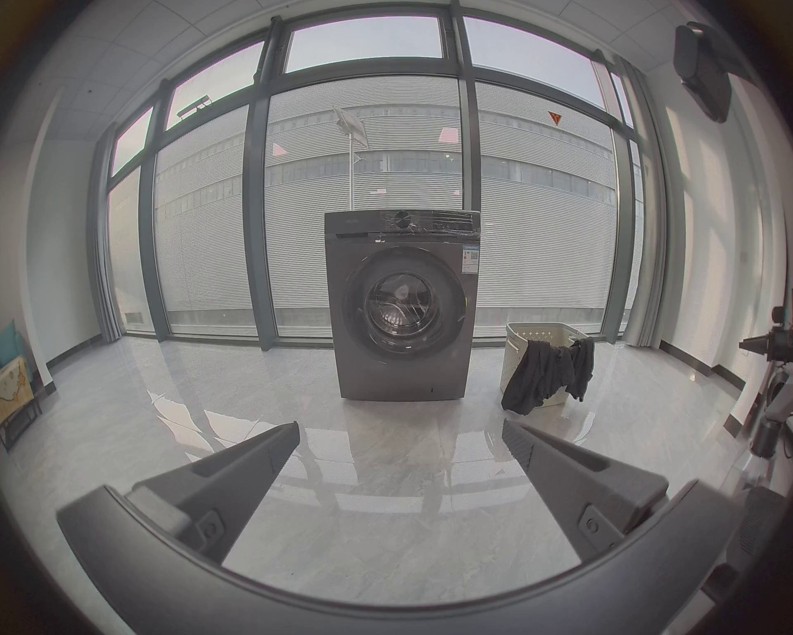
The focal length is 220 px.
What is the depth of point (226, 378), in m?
1.104
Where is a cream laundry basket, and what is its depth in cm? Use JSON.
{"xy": [557, 334], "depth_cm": 98.1}
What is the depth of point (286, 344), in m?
1.556
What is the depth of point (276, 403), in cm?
93.8
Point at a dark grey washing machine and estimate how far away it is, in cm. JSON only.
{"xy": [403, 270], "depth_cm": 79.2}
